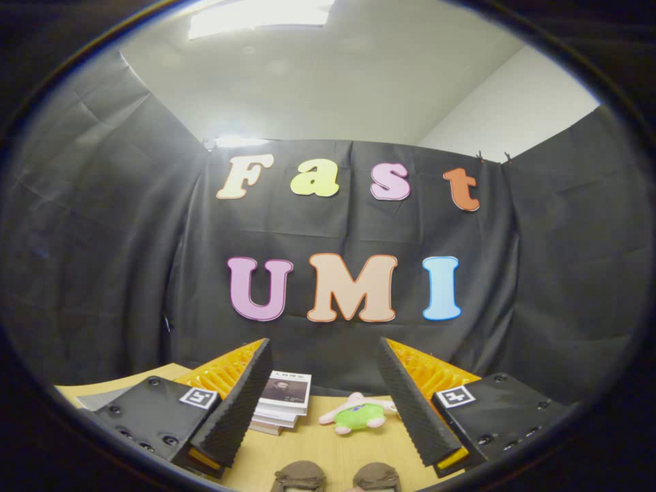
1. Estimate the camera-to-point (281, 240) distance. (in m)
Close to 1.048 m.
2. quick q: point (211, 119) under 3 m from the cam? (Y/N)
Y
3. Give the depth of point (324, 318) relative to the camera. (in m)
I'd estimate 0.911 m.
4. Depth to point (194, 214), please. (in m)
Close to 1.116 m.
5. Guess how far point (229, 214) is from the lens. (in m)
The depth is 1.135 m.
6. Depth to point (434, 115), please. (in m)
Roughly 1.540 m.
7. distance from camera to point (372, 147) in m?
Around 1.212 m.
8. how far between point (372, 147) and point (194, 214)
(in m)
Somewhere around 1.133 m.
